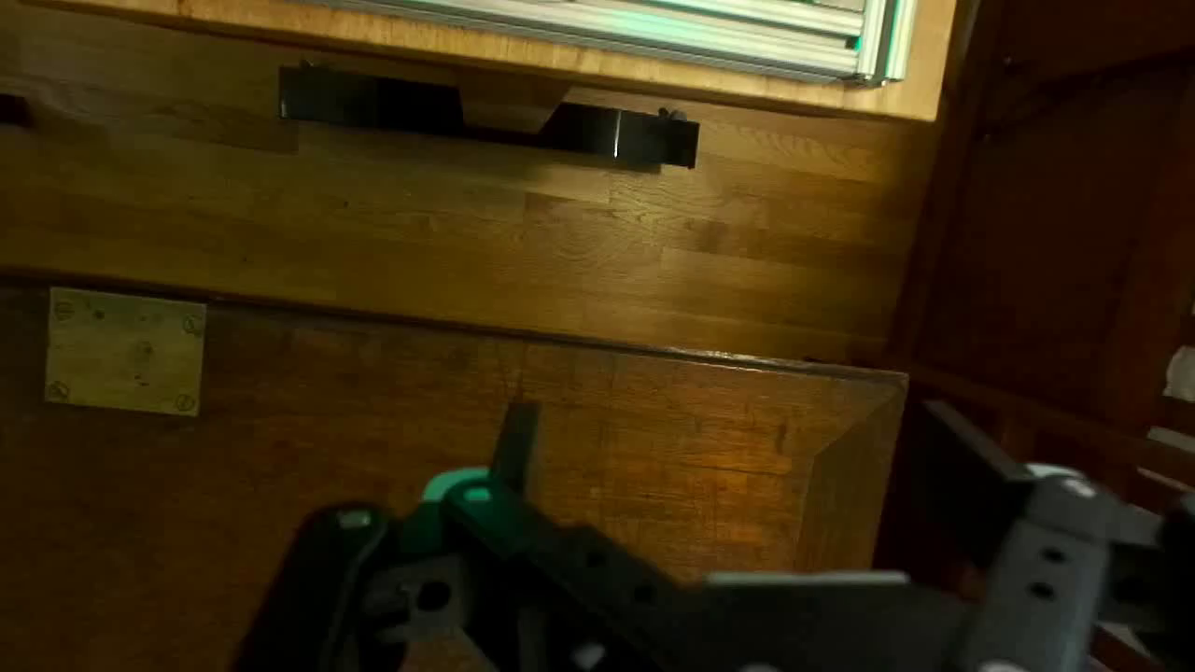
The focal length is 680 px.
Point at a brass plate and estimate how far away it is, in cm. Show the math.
Location: (125, 354)
Edge pixels: (118, 409), (130, 296)
Apparent span = √((130 − 118)² + (409 − 296)²) = 114 px
Actual span ≈ 6.5 cm
Depth = focal length × actual span ÷ apparent span = 680 × 6.5 ÷ 114 = 38.8 cm
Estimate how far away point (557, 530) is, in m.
0.099
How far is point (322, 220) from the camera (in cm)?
112.0
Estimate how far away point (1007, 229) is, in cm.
111.6
